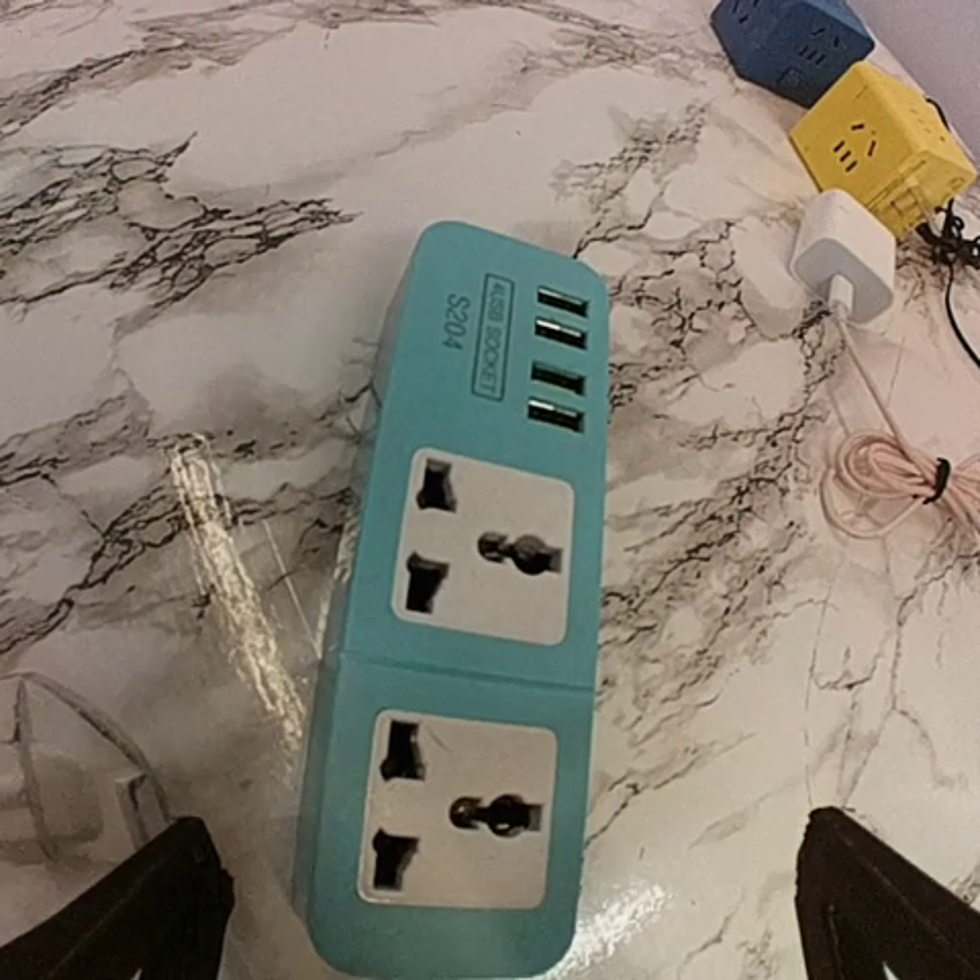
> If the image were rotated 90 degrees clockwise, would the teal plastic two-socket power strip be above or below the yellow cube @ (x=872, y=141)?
above
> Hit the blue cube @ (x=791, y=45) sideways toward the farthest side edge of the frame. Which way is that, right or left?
left
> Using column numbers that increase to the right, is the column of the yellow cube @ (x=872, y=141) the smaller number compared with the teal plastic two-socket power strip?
no
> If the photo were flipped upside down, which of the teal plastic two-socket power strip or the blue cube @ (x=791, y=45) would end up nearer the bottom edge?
the blue cube
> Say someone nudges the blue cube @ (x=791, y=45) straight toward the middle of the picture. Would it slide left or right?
left
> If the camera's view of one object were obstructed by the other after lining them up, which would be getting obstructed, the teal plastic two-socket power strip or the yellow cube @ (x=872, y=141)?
the yellow cube
